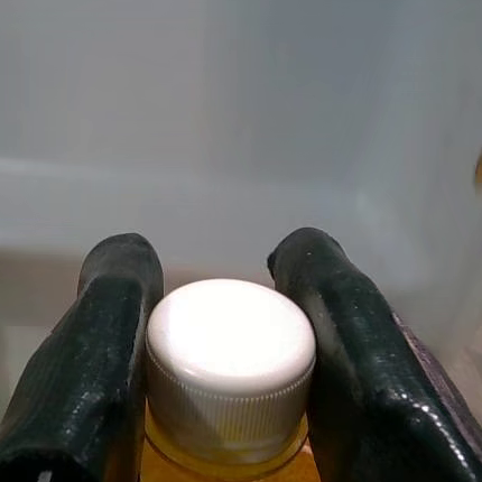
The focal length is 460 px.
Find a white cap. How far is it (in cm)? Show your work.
Location: (231, 345)
Edges: (230, 280), (230, 463)
Size in pixels = 463 - 280 = 183 px
Physical size: about 2.9 cm
Depth = focal length * physical size / size in pixels = 460 * 2.9 / 183 = 7.3 cm
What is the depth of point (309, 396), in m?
0.072
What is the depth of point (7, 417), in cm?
6.0
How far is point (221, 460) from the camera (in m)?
0.069
